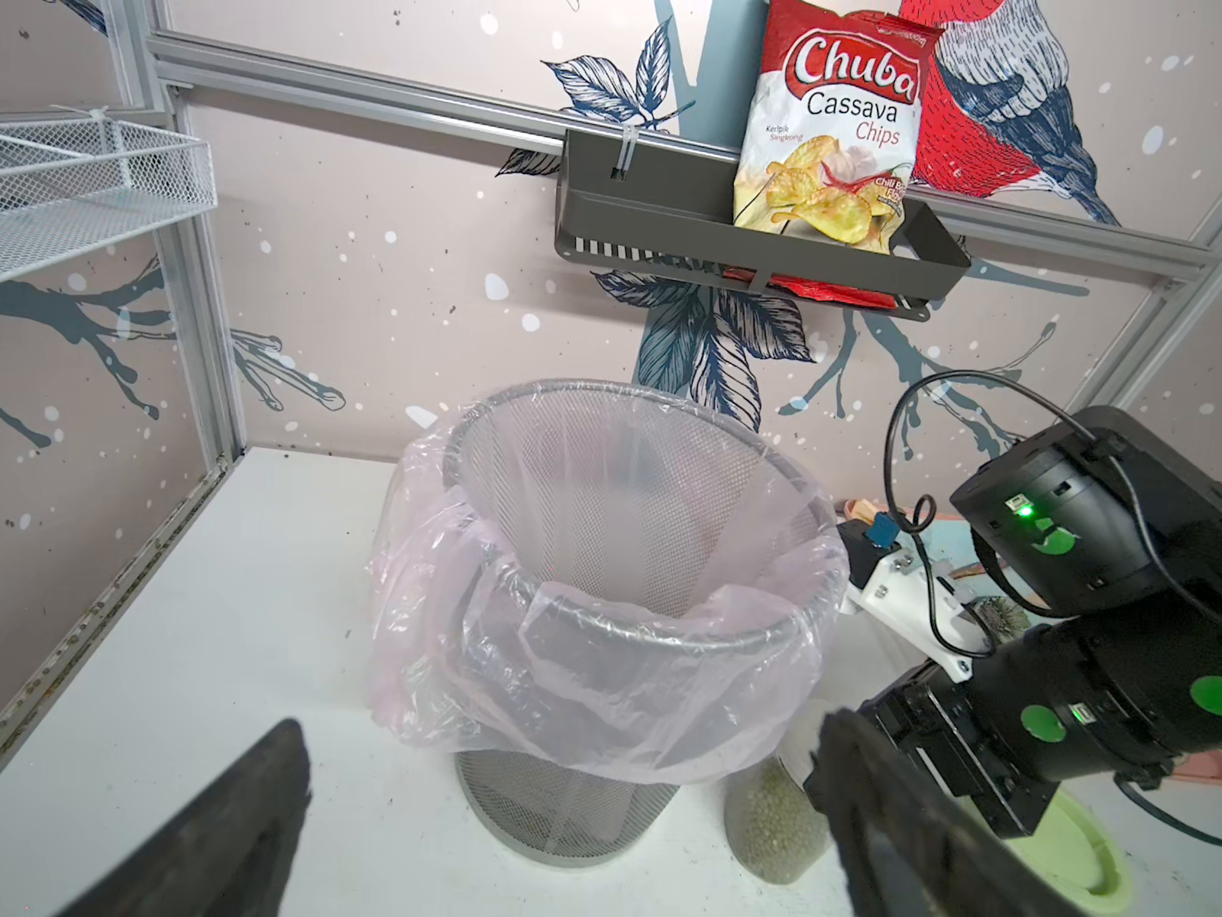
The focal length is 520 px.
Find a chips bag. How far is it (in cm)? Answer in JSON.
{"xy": [829, 144], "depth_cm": 49.5}
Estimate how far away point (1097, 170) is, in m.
0.60
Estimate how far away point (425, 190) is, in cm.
59.2
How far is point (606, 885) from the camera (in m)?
0.37
